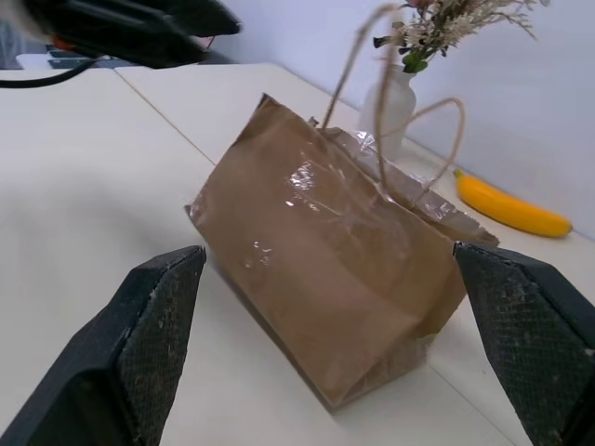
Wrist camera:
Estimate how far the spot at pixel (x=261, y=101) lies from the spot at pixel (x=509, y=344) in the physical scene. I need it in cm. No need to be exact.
27 centimetres
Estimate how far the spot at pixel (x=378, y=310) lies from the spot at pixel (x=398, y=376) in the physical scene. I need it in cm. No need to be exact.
8 centimetres
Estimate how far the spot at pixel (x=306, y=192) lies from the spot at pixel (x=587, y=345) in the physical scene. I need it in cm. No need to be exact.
22 centimetres
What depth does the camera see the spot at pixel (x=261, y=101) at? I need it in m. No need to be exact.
0.30 metres
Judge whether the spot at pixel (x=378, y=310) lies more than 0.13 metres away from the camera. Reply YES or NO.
YES
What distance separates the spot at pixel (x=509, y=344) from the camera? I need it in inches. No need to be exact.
3 inches
